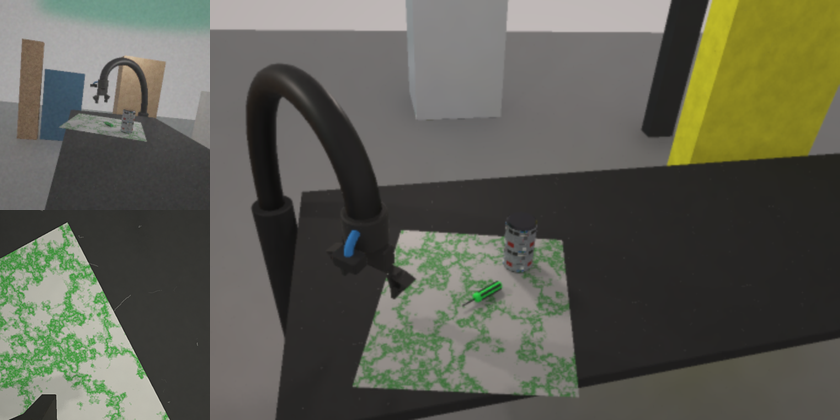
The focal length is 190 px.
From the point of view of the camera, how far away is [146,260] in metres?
0.191

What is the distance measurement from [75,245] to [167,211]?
9.6 cm

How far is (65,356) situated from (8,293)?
0.280 feet

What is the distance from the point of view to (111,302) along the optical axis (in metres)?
0.196

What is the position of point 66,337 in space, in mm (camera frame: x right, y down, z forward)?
(-40, 23, 200)

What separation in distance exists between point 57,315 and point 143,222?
0.414 feet

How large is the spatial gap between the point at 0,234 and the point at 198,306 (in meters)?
0.210

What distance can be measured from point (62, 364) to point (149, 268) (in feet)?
0.437

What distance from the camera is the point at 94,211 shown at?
0.187 m

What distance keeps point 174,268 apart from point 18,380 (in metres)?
0.198

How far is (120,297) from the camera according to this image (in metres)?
0.195

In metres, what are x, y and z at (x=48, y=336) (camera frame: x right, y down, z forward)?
(-0.058, 0.022, 0.200)

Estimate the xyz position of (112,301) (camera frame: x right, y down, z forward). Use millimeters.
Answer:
(8, -14, 196)

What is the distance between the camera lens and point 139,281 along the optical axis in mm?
193

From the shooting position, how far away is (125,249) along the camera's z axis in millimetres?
190

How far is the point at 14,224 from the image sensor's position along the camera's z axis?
0.190m

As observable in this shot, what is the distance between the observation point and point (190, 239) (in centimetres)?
18.8

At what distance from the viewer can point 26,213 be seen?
18.9 cm

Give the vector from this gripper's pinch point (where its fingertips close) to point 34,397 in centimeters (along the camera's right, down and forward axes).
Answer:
(-10.0, 3.3, 10.4)
